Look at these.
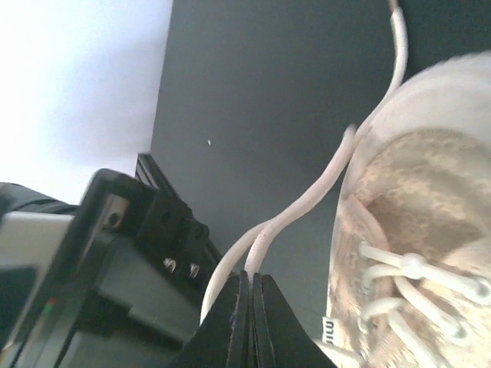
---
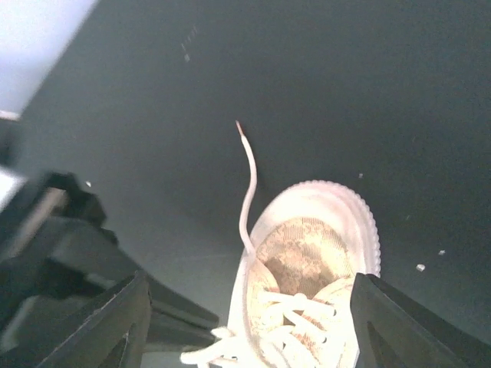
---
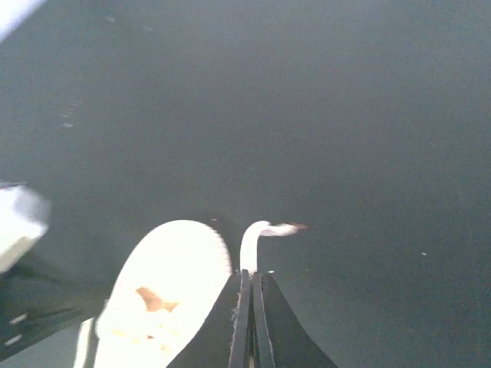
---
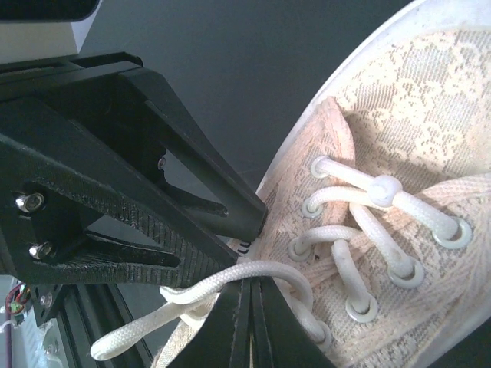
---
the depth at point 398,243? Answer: 0.084 m.
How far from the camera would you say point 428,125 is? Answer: 0.101 m.
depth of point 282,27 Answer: 0.208 m.
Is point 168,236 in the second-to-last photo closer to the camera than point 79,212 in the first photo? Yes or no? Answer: No.
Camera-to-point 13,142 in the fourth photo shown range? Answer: 0.074 m.
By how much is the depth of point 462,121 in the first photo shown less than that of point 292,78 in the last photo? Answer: 0.083 m.
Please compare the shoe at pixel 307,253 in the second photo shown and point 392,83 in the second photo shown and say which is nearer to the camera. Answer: The shoe at pixel 307,253 in the second photo shown.
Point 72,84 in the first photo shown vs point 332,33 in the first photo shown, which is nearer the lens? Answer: Point 332,33 in the first photo shown.
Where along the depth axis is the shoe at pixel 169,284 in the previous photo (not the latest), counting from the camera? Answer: 0.259 m.
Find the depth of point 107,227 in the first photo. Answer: 0.125 m.
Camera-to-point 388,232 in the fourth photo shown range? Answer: 0.084 m.
